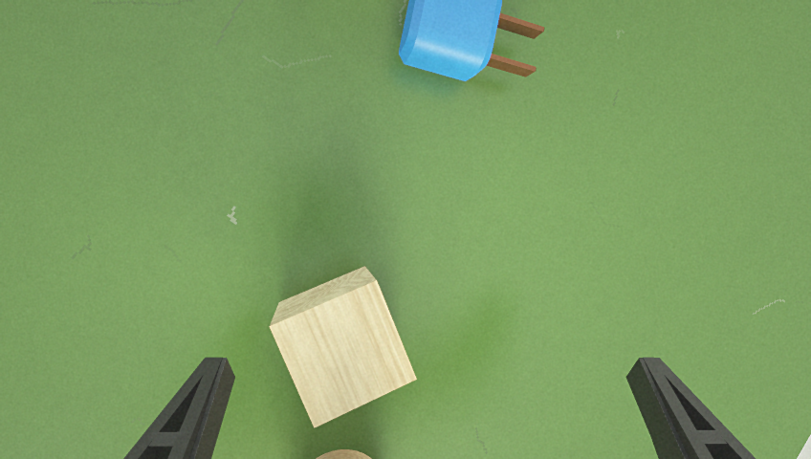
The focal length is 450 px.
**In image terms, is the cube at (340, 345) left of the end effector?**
Yep.

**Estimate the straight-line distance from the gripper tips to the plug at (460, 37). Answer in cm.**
9.2 cm.

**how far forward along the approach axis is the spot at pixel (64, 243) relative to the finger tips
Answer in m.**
0.032 m.

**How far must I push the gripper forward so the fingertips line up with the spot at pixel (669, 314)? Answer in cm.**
4.1 cm.

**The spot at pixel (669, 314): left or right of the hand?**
Right.

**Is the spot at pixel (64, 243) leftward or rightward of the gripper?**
Left.

